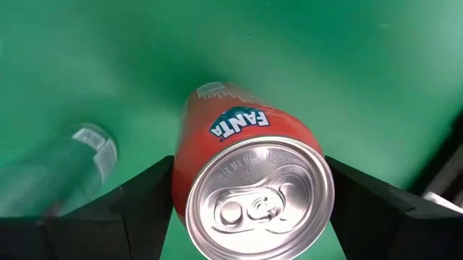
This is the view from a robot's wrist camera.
Q: Fingertips to the orange Fanta can, what's the distance? [millimeters] Reply in plain English.
A: 30 millimeters from the fingertips.
